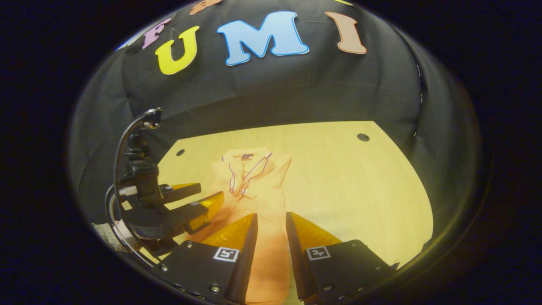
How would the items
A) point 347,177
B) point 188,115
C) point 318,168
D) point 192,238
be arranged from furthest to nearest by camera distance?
point 188,115 → point 318,168 → point 347,177 → point 192,238

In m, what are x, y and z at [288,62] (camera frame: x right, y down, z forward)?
(0.067, -0.419, 0.413)

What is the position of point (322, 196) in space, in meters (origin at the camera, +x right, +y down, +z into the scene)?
(0.128, 0.115, 0.311)

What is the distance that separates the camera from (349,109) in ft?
1.725

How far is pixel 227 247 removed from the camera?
7.8cm

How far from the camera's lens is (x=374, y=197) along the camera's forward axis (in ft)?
0.869

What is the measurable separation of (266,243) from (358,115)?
2.257 feet

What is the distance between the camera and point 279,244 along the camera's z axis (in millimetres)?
227

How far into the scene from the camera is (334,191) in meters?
0.315

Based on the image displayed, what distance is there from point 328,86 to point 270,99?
26.0 centimetres

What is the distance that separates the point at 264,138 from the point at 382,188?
489mm

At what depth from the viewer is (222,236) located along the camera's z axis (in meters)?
0.095

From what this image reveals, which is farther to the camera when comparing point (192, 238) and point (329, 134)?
point (329, 134)

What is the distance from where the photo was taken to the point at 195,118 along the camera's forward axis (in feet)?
2.069

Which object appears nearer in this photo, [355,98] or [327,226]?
[327,226]

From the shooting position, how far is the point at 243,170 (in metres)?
0.418

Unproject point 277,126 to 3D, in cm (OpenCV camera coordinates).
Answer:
(2.7, -15.9, 63.9)

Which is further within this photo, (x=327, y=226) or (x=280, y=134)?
(x=280, y=134)

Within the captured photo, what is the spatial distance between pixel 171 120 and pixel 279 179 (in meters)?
0.770

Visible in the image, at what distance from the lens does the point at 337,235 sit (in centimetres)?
22.1

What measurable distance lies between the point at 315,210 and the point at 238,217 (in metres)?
0.186

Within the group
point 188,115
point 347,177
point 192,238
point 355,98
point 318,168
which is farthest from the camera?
point 188,115

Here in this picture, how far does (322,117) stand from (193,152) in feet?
2.105
